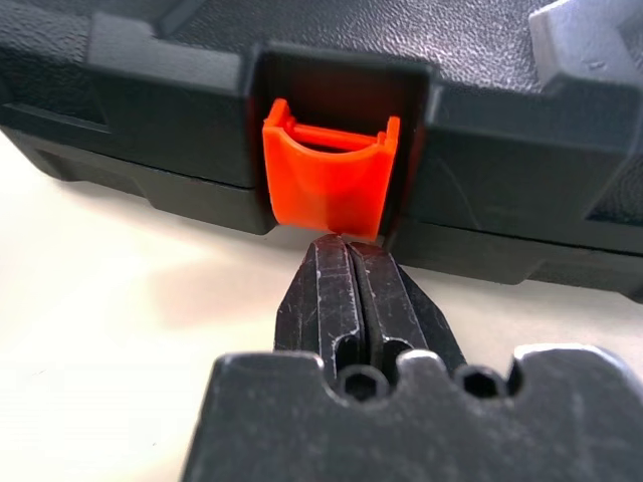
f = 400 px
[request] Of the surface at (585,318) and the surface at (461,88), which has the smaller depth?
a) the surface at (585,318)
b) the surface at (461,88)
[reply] b
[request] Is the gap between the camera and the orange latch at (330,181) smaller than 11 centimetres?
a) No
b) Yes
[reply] b
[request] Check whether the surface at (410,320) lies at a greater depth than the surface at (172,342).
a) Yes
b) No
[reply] b
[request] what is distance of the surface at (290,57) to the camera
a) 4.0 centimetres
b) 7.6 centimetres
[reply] b
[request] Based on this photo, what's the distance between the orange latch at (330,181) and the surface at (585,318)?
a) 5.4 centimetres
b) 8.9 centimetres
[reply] b
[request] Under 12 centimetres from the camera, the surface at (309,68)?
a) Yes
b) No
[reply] a
